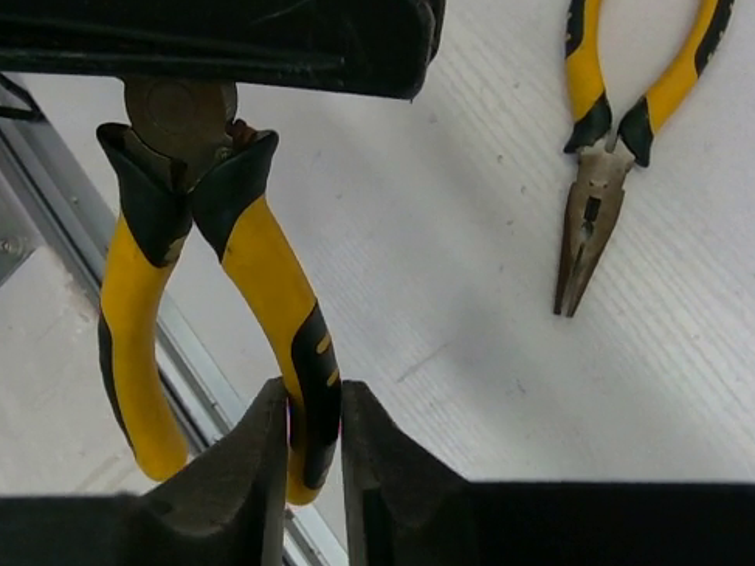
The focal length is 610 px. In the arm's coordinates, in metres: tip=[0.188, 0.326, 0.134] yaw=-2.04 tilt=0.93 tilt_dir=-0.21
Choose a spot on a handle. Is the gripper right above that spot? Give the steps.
Handle: at (231, 213)
Spot straight below the gripper: (419, 363)
Gap right in the image ≈ 0.000 m
Gap up in the image ≈ 0.038 m
Image right, in the arm's axes = (cos(yaw), sin(yaw)) = (cos(-2.04), sin(-2.04)) = (-0.452, -0.892)
Image up, in the arm's axes = (-sin(yaw), cos(yaw)) = (0.892, -0.452)
Move = gap right × image right + gap up × image up = 0.000 × (-0.452, -0.892) + 0.038 × (0.892, -0.452) = (0.034, -0.017) m
Target = tip + move = (0.188, 0.326) + (0.034, -0.017) = (0.222, 0.309) m
Length of the move = √(0.034² + (-0.017)²) = 0.038 m
Lined up (within 0.02 m)? 0.038 ≥ 0.02, so no
